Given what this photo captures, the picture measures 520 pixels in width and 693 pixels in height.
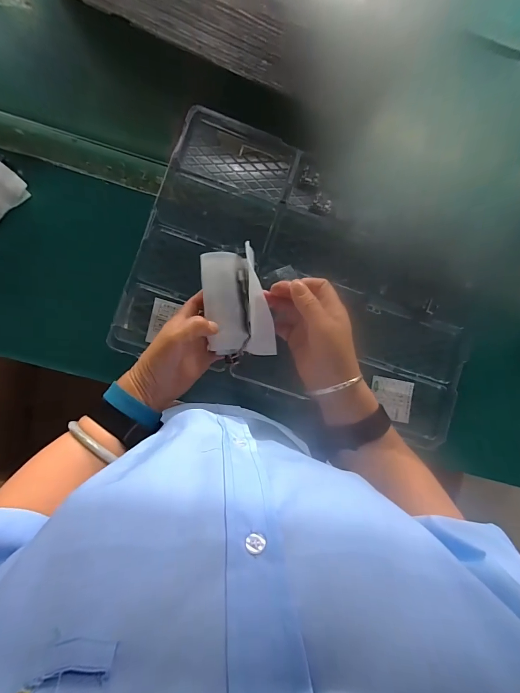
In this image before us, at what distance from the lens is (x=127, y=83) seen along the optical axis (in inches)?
23.77

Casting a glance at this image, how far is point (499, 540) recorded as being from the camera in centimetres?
29.3

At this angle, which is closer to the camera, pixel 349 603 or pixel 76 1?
pixel 349 603

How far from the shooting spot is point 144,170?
525mm

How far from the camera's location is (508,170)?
692mm

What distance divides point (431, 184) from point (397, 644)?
0.919m

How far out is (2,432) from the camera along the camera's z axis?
0.904 meters

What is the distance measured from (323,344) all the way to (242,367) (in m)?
0.203

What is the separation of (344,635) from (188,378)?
0.286 m

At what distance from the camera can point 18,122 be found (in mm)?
506

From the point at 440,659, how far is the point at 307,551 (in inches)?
2.83

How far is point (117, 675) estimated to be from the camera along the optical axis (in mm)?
132

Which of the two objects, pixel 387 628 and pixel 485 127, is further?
pixel 485 127

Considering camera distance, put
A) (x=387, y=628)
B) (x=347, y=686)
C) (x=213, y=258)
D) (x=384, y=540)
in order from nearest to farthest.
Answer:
1. (x=347, y=686)
2. (x=387, y=628)
3. (x=384, y=540)
4. (x=213, y=258)

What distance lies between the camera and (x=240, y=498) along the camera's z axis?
0.212 meters

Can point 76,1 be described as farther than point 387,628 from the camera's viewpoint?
Yes

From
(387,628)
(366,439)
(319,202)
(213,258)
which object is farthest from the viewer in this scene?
(319,202)

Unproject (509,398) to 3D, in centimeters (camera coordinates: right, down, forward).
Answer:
(54.6, 11.3, 73.1)

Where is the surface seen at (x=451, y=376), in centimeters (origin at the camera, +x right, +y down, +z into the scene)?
(32.4, 5.1, 56.5)

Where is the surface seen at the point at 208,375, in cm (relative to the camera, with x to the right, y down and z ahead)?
(-7.9, 4.5, 51.2)

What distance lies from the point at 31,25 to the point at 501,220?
0.940m

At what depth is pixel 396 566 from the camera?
7.57 inches

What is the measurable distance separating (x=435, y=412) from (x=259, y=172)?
0.486 metres
